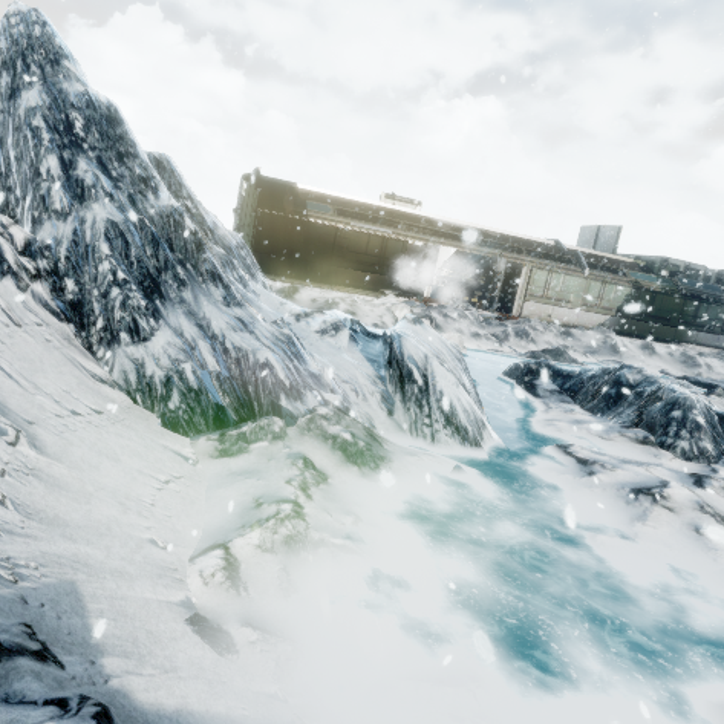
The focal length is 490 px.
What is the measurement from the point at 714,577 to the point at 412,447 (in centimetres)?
335

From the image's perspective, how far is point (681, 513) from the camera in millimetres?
6216

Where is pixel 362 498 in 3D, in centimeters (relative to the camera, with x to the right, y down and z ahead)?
(-2, 138, 512)

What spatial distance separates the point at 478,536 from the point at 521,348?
16363 millimetres

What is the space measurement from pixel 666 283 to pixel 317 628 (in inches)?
1310

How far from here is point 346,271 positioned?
2247 centimetres

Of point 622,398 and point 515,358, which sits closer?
point 622,398

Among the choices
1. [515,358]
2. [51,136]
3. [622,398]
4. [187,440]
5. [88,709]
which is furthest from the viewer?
[515,358]

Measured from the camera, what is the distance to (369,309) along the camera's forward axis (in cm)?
1738

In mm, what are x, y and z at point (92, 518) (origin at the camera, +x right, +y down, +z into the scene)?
(-1891, 1085, 3333)

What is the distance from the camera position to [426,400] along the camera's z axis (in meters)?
7.31

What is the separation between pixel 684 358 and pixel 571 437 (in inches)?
747

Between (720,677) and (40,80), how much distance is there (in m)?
10.4

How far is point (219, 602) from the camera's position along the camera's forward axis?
3185 millimetres

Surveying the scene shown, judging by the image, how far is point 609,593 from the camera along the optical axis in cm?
476

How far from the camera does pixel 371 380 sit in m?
7.84

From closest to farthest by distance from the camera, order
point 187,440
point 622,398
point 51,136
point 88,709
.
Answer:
point 88,709, point 187,440, point 51,136, point 622,398

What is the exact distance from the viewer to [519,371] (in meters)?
13.5

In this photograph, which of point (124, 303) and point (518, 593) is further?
point (124, 303)

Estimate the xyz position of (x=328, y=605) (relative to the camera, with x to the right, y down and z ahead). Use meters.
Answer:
(-0.26, 1.73, 3.61)

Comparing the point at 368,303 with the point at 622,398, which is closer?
the point at 622,398

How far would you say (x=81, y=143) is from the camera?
6.63m

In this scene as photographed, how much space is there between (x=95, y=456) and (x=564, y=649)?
13.1ft
